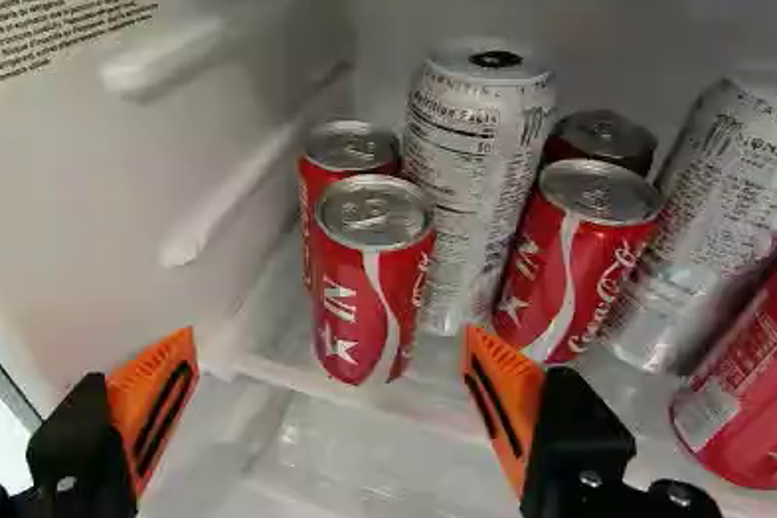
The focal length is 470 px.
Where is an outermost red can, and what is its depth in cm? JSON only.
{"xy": [374, 222], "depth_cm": 20.5}
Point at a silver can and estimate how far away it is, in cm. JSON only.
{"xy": [479, 99], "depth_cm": 19.5}
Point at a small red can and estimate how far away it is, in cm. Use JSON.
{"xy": [590, 218], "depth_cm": 20.9}
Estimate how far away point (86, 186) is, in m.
0.17
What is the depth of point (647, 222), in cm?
20.6
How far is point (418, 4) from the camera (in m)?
0.37
